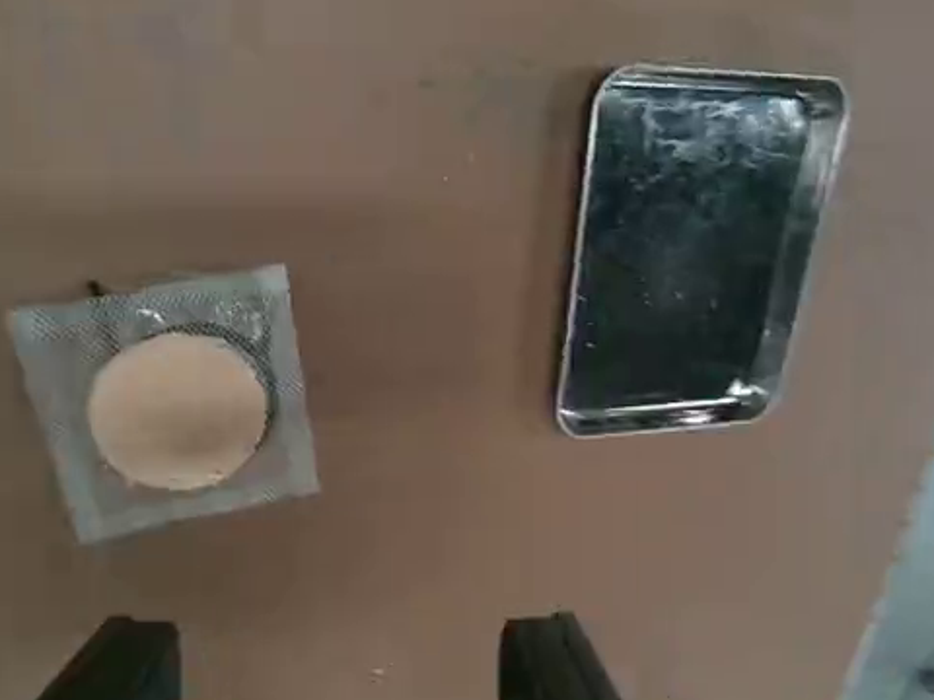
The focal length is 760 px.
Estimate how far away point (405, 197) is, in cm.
48.7
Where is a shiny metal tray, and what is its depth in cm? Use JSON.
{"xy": [709, 162], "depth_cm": 53.7}
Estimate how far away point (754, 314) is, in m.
0.598
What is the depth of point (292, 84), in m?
0.444
